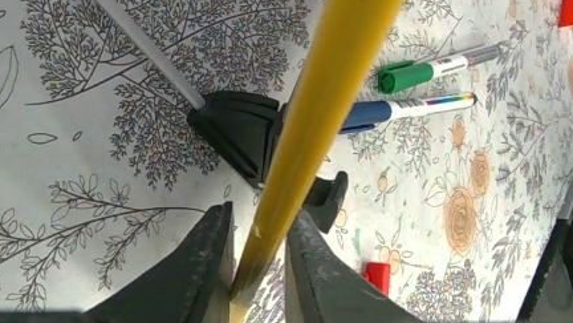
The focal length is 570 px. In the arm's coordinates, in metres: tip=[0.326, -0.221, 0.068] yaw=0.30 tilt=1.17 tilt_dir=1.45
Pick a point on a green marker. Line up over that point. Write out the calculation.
Green marker: at (407, 73)
Where the gripper would land: (134, 219)
Gap right in the picture ≈ 0.155 m
Gap up in the picture ≈ 0.077 m
Picture right, in the arm's axes = (cos(yaw), sin(yaw)) = (cos(0.30), sin(0.30)) = (0.955, 0.296)
Picture up, in the arm's axes = (-sin(yaw), cos(yaw)) = (-0.296, 0.955)
Move = gap right * picture right + gap up * picture up = 0.155 * (0.955, 0.296) + 0.077 * (-0.296, 0.955) = (0.125, 0.119) m
New position = tip + move = (0.326, -0.221) + (0.125, 0.119) = (0.451, -0.102) m
Length of the move = sqrt(0.125^2 + 0.119^2) = 0.173 m
Lined up before moving (within 0.02 m)? 0.173 >= 0.02, so no
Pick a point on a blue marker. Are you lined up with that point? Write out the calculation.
Blue marker: at (372, 113)
Where the gripper would land: (134, 219)
Gap right in the picture ≈ 0.122 m
Gap up in the picture ≈ 0.051 m
Picture right, in the arm's axes = (cos(yaw), sin(yaw)) = (cos(0.30), sin(0.30)) = (0.955, 0.296)
Picture up, in the arm's axes = (-sin(yaw), cos(yaw)) = (-0.296, 0.955)
Move = gap right * picture right + gap up * picture up = 0.122 * (0.955, 0.296) + 0.051 * (-0.296, 0.955) = (0.101, 0.085) m
New position = tip + move = (0.326, -0.221) + (0.101, 0.085) = (0.427, -0.136) m
Length of the move = sqrt(0.101^2 + 0.085^2) = 0.132 m
Lined up (within 0.02 m)? 0.132 >= 0.02, so no
